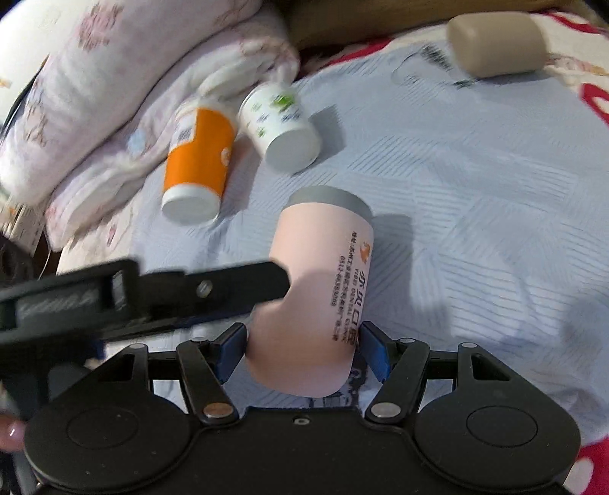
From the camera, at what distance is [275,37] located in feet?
1.040

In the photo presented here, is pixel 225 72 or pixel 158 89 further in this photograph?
pixel 158 89

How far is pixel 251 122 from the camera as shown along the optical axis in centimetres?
25.0

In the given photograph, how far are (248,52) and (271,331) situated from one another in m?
0.359

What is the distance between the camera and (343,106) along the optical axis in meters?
0.282

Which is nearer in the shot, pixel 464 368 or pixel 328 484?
pixel 328 484

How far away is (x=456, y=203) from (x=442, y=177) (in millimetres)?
27

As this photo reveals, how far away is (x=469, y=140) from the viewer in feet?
0.639

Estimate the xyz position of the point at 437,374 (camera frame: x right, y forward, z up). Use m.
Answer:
(0.048, 0.086, -0.039)

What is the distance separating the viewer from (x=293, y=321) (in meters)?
0.122

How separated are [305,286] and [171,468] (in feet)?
0.314

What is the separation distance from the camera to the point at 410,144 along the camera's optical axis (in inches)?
8.69

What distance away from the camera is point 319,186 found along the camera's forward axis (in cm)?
14.1

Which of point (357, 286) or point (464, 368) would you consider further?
point (357, 286)

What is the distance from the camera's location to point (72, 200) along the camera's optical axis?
40.7cm

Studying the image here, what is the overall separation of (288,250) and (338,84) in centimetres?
28.4

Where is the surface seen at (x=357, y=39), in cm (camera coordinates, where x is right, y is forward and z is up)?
(9.9, 36.5, 38.6)
